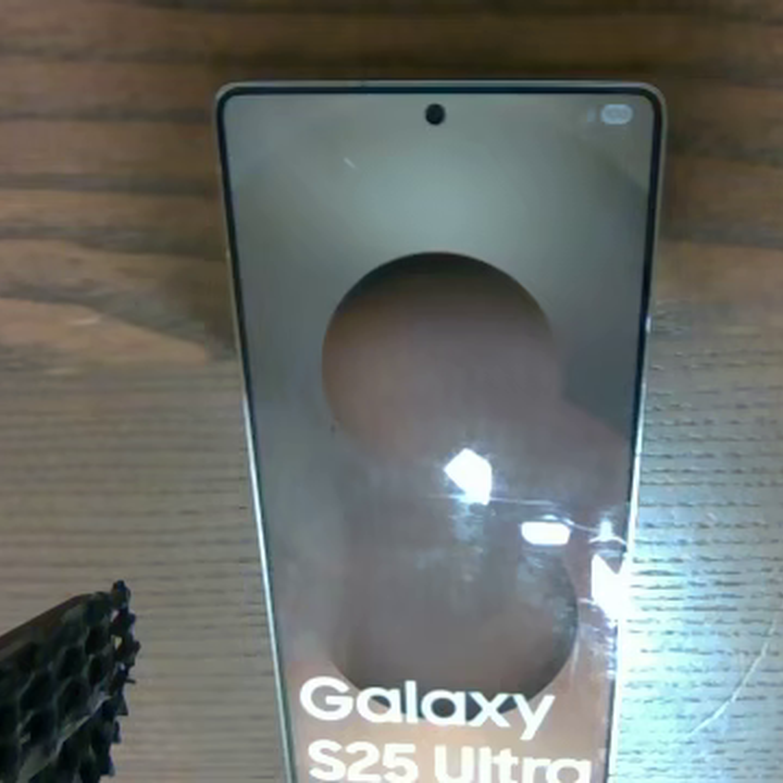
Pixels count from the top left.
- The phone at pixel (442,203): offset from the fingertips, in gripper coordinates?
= left by 0.3 in / up by 1.9 in / forward by 2.1 in
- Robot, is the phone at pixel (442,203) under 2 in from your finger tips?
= no
